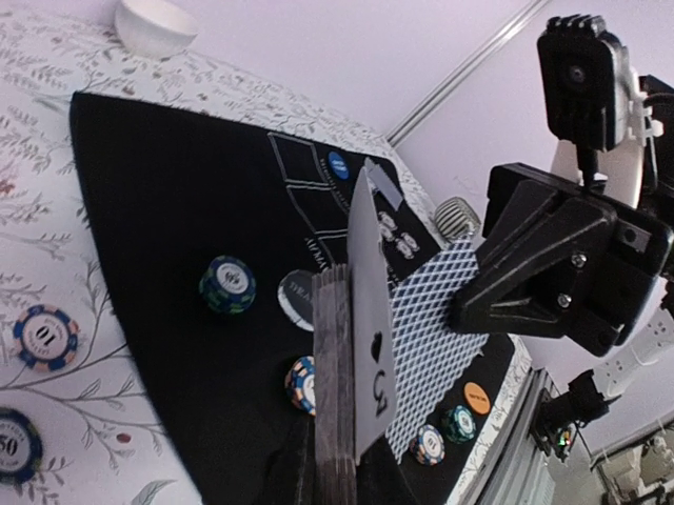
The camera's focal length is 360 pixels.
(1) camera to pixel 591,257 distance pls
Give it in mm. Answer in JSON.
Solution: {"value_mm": 125}
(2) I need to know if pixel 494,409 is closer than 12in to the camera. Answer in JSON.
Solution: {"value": false}
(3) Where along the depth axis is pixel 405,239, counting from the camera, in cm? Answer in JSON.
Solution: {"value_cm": 57.9}
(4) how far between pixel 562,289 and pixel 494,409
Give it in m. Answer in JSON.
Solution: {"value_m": 0.399}
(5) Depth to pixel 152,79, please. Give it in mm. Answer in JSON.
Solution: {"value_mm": 372}
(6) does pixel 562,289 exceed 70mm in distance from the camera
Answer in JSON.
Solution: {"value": true}
